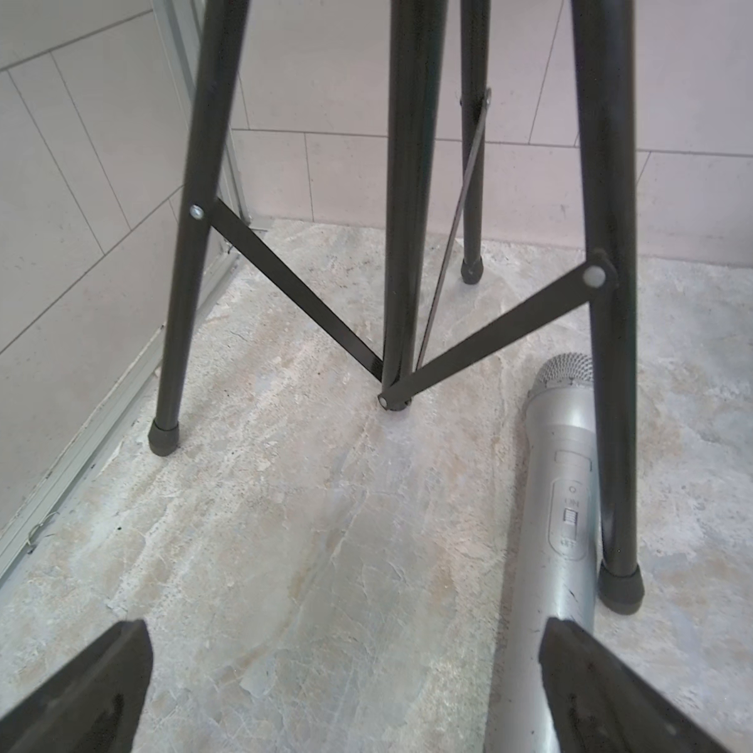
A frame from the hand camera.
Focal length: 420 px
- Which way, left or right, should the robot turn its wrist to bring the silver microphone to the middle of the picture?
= right
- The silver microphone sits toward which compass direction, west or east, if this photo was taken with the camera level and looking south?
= west
